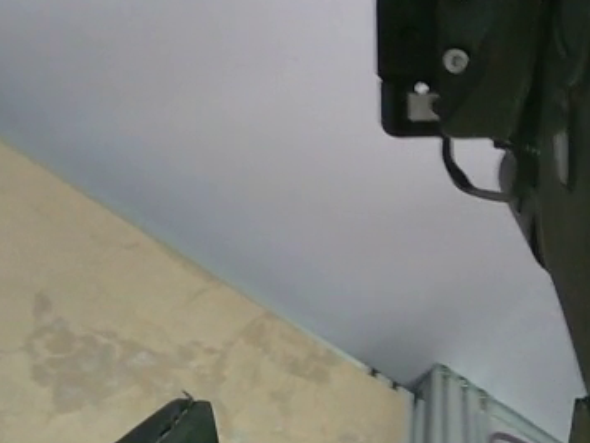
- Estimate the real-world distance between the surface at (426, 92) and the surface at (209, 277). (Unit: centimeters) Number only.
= 51.3
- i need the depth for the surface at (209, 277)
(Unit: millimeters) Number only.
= 695
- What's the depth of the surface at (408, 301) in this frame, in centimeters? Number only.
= 75.7
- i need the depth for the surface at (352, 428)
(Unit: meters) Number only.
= 0.627
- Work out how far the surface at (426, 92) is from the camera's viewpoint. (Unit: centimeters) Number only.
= 20.8
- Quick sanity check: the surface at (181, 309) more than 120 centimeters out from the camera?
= no
